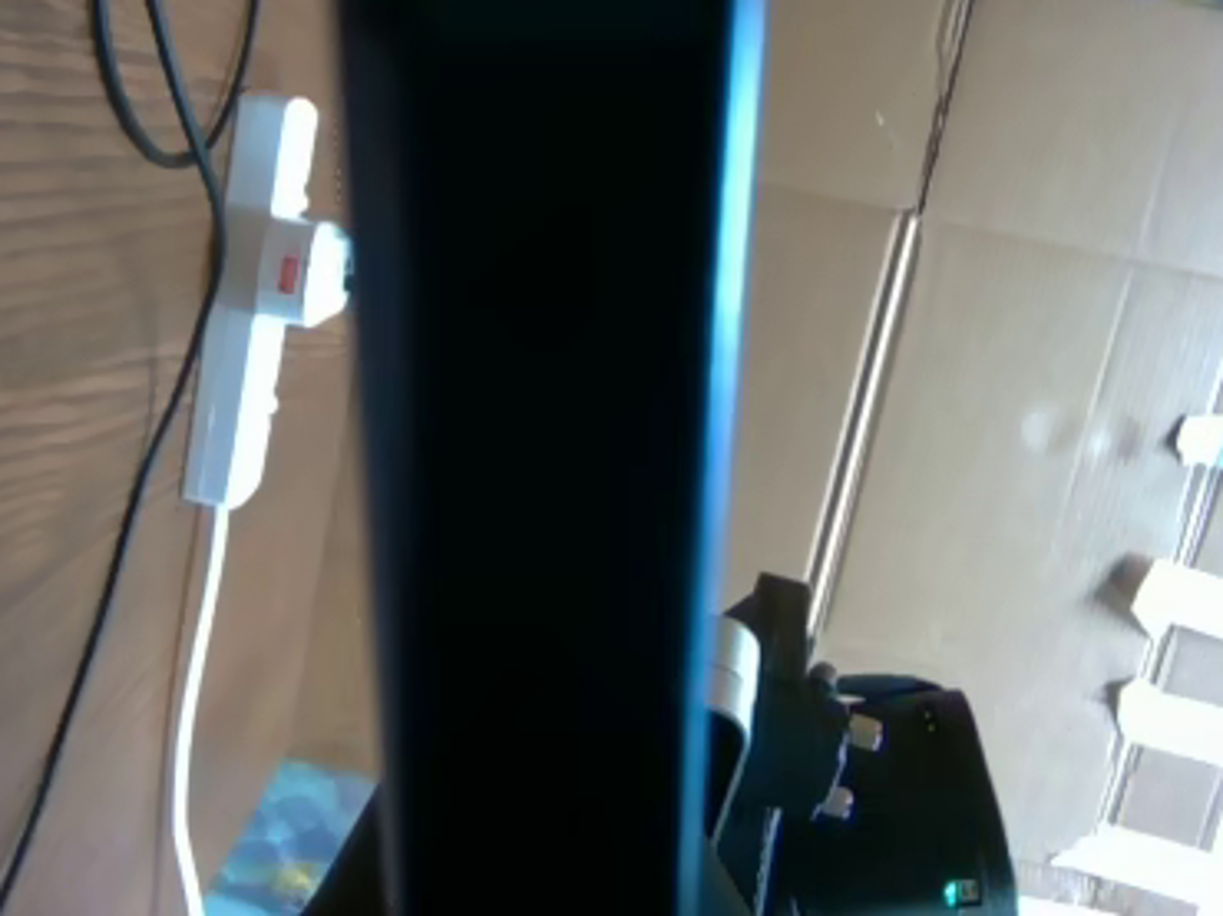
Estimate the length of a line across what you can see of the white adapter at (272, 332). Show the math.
Actual size ≈ 20.1 cm
Edges: (248, 494), (307, 105)
Apparent size = √((307 − 248)² + (494 − 105)²) = 393 px
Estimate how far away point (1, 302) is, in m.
0.329
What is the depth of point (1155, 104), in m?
0.877
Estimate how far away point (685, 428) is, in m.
0.053
